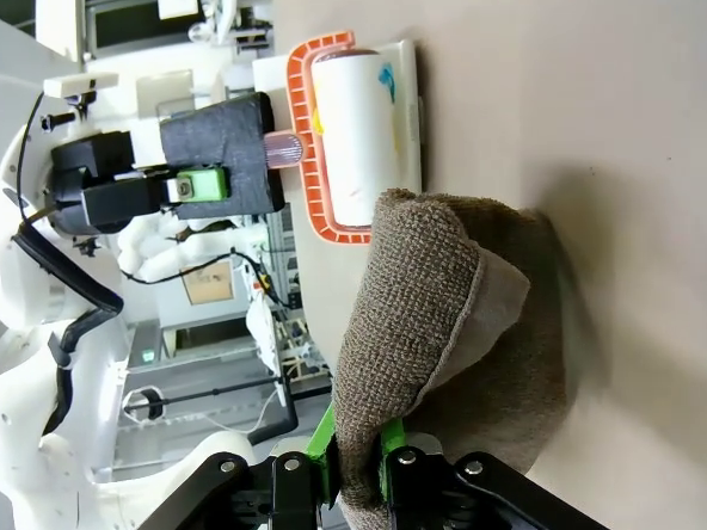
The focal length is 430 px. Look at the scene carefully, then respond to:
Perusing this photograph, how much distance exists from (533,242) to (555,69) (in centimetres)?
7.4

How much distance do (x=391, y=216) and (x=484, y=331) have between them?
0.145 ft

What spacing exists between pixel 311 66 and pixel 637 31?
190mm

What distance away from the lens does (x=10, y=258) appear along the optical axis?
0.291m

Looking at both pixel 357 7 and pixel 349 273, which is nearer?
pixel 357 7

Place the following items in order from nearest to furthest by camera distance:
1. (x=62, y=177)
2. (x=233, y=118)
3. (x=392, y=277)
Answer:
(x=392, y=277), (x=233, y=118), (x=62, y=177)

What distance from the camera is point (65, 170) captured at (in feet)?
1.031

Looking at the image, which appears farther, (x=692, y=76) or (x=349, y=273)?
(x=349, y=273)

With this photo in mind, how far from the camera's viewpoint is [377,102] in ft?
0.815

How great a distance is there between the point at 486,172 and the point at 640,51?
11.2 cm

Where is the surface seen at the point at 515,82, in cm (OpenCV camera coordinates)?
(7.5, -8.5, 18.1)

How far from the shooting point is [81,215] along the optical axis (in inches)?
12.25

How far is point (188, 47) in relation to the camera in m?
4.451

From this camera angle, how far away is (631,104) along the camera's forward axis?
0.125m

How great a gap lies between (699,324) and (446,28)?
19.8 cm

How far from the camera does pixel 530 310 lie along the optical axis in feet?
0.546

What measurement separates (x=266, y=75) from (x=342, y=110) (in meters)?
0.078

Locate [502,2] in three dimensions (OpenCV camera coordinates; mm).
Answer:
(71, -125, 173)

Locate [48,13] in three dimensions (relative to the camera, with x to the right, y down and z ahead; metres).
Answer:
(-3.442, -2.913, 3.470)

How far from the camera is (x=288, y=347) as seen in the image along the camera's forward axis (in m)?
2.254

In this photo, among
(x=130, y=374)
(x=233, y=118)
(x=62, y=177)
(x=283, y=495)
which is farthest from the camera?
(x=130, y=374)

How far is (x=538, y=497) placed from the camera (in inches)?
3.33

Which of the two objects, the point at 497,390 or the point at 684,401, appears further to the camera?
the point at 497,390
